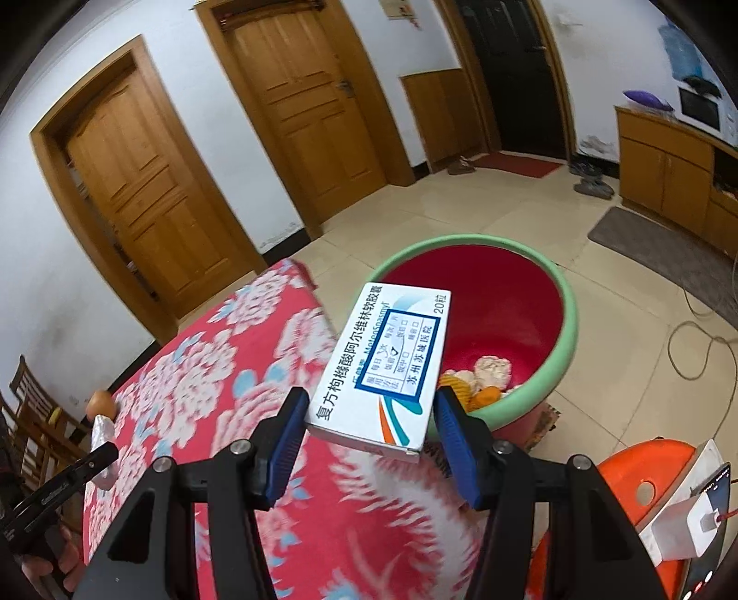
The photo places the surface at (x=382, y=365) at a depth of 0.12 meters.
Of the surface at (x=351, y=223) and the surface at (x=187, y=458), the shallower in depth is the surface at (x=187, y=458).
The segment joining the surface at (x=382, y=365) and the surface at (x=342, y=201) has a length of 2.22 meters.
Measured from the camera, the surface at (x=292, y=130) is 1.63 meters away.
